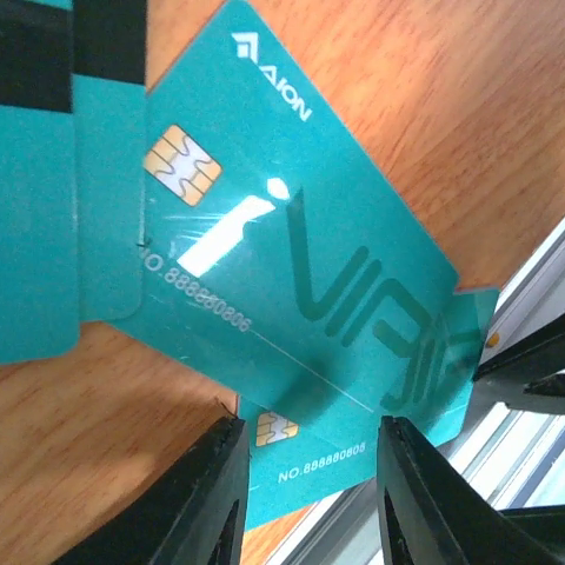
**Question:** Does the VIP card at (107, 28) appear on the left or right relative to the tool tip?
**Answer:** left

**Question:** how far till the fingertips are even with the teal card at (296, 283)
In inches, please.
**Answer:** ~0.4 in

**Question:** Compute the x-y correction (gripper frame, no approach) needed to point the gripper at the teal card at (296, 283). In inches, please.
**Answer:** 0.1 in left, 1.2 in up

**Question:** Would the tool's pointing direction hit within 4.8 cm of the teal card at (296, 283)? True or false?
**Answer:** true

